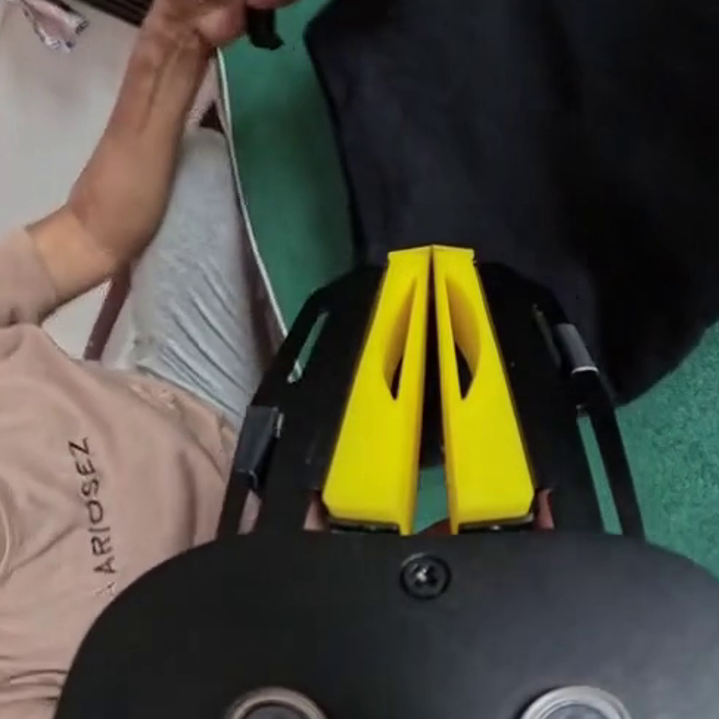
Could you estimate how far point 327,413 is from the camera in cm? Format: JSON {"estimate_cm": 8.0}
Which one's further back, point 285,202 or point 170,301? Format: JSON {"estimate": "point 170,301"}
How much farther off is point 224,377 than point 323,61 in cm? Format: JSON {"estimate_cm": 25.9}
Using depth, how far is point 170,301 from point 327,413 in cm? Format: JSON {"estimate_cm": 45.0}
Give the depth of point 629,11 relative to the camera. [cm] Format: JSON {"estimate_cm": 14.6}
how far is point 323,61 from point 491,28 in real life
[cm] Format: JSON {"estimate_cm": 12.9}
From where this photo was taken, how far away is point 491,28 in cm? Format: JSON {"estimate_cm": 20.0}
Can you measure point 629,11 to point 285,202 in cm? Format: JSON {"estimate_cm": 31.0}
